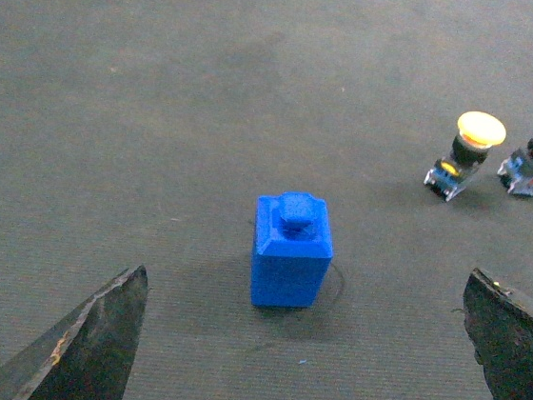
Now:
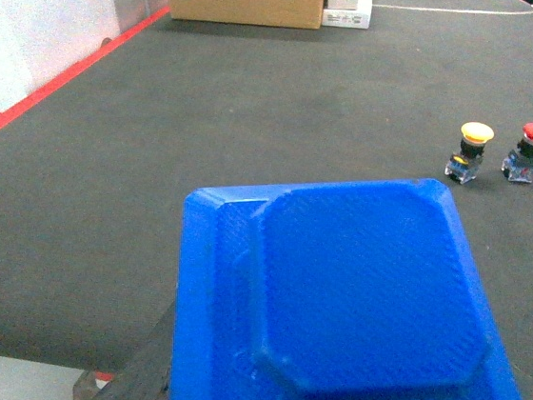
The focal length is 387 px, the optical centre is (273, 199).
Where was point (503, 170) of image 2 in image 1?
[501, 177]
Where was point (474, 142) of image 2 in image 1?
[474, 145]
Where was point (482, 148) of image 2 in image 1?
[484, 154]
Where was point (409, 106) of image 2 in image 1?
[370, 67]
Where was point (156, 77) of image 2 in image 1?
[2, 8]
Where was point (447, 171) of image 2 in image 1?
[428, 180]
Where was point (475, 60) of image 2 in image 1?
[445, 3]
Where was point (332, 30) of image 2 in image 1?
out of view
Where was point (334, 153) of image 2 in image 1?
[267, 147]
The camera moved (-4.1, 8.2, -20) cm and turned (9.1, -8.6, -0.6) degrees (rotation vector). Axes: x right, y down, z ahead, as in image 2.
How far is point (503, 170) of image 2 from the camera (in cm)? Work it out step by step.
Same point in image 1: (501, 177)
Lens distortion: small
Without the rotation = (501, 177) rotated by (-9.1, 8.6, 0.6) degrees = (589, 243)
Parallax in x = 589 - 503 = 86 px
Pixels from centre = 589 - 273 = 316 px
Depth = (focal length × move right - pixels from centre × move ahead) / parallax = (387 × (-4.1) - 316 × (-20)) / 86 = (-1586.7 - (-6320)) / 86 = 4733.3 / 86 = 55.0 cm
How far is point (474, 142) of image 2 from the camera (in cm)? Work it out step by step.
Same point in image 1: (474, 145)
Lens distortion: small
Without the rotation = (474, 145) rotated by (-9.1, 8.6, 0.6) degrees = (553, 207)
Parallax in x = 553 - 474 = 79 px
Pixels from centre = 553 - 273 = 280 px
Depth = (focal length × move right - pixels from centre × move ahead) / parallax = (387 × (-4.1) - 280 × (-20)) / 79 = (-1586.7 - (-5600)) / 79 = 4013.3 / 79 = 50.8 cm
